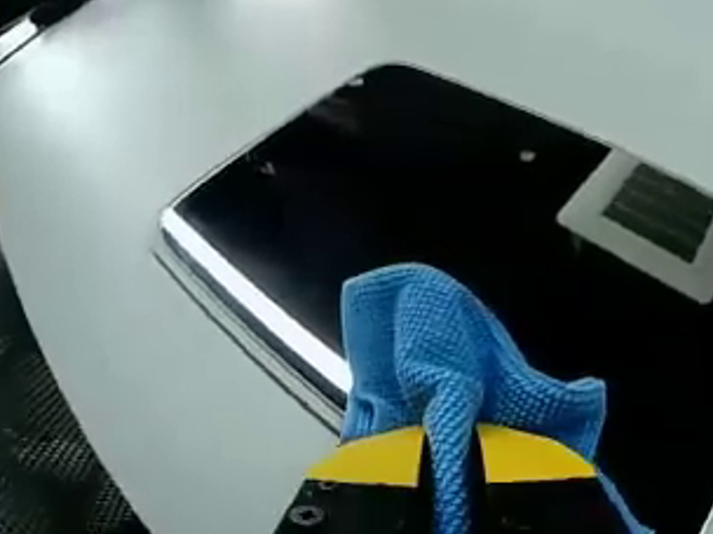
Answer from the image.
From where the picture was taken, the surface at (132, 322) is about 0.18 meters away.
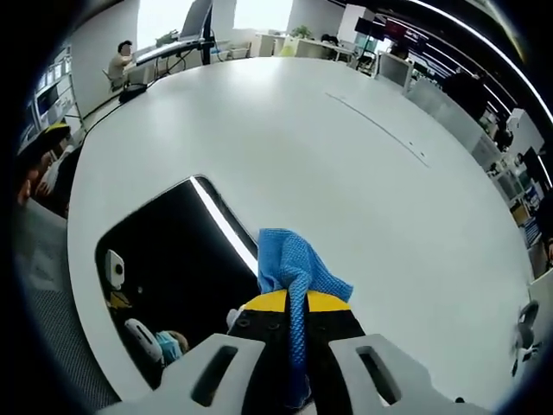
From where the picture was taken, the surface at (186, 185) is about 0.17 meters away.
